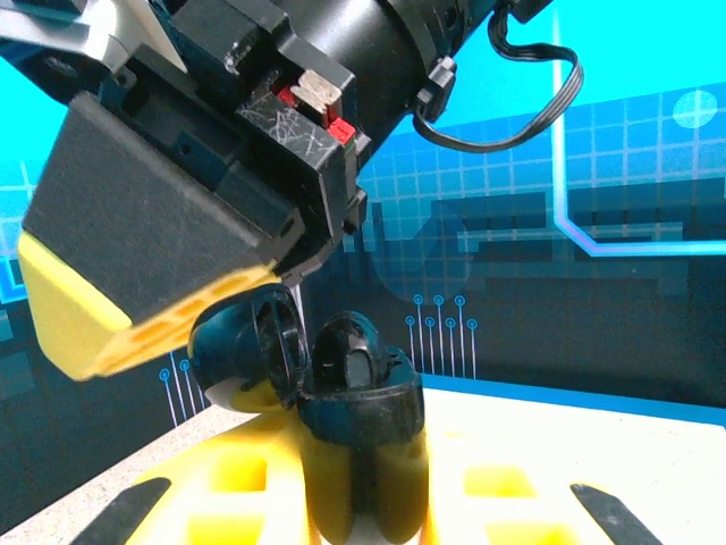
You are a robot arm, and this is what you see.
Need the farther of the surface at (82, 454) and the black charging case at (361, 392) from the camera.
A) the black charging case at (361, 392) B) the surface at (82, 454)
B
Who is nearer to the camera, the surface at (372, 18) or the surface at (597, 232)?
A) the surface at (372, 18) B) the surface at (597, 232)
A
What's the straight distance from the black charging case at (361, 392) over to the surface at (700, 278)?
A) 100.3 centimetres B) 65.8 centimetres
B
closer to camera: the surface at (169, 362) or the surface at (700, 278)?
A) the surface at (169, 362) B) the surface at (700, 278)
B
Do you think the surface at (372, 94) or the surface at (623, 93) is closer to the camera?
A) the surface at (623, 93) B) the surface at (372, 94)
B
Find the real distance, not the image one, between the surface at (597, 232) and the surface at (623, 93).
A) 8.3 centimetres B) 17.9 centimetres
B
